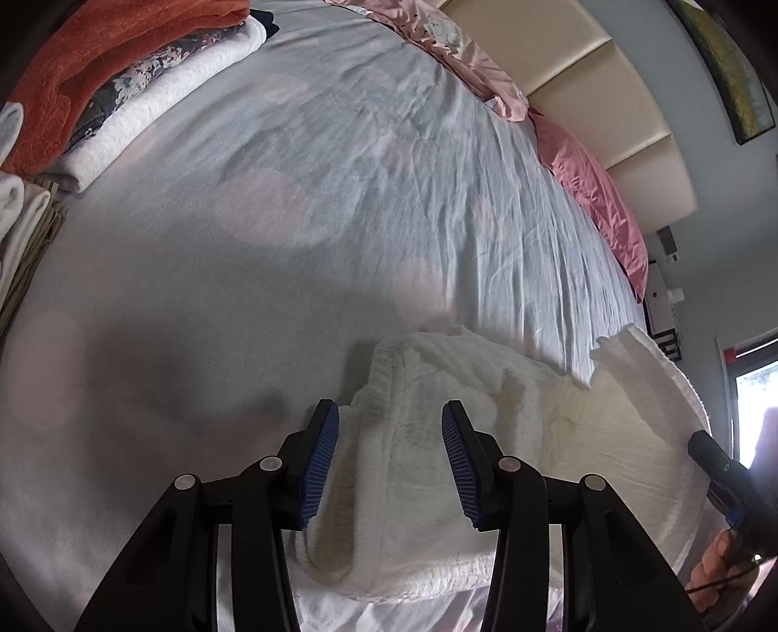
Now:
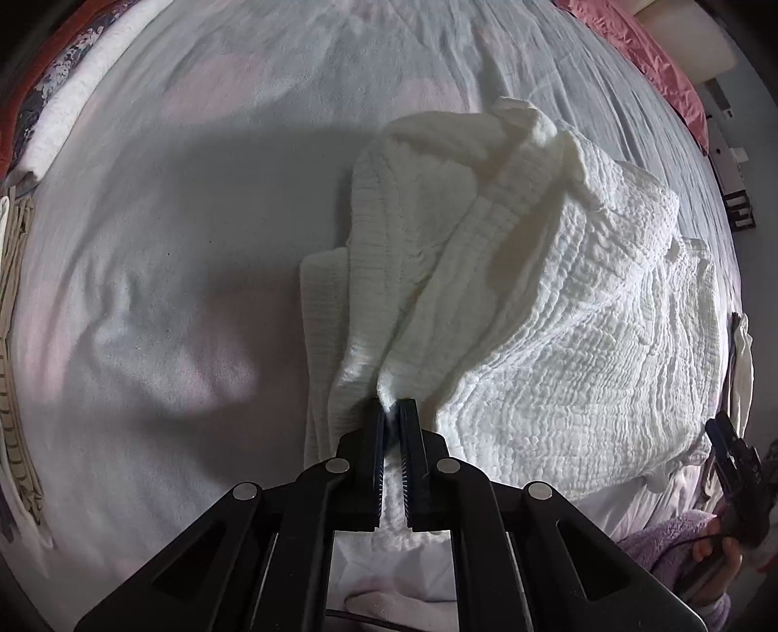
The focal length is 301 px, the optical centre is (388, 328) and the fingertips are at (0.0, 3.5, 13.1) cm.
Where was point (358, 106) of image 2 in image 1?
[369, 279]
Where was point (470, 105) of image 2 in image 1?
[447, 287]
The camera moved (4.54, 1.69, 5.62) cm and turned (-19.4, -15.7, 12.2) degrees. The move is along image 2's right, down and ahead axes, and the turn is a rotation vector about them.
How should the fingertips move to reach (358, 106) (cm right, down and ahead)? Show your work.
Match in image 1: (369, 279)
Lens distortion: too large to triangulate
Depth ≈ 13.7 cm
Right of the camera ≈ -1.7 cm
Down from the camera ≈ -12.7 cm
From the fingertips = (right, down, depth) - fingertips = (-1.7, -12.7, 13.7) - (0.0, 3.5, 13.1) = (-1.7, -16.2, 0.6) cm
Between the fingers? no
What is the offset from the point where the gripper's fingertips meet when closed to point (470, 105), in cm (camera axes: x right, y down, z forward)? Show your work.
Match in image 1: (447, 287)
Lens distortion: too large to triangulate
Depth ≈ 15.7 cm
Right of the camera ≈ 5.5 cm
Down from the camera ≈ -15.1 cm
From the fingertips = (right, down, depth) - fingertips = (5.5, -15.1, 15.7) - (0.0, 3.5, 13.1) = (5.5, -18.6, 2.6) cm
Between the fingers? no
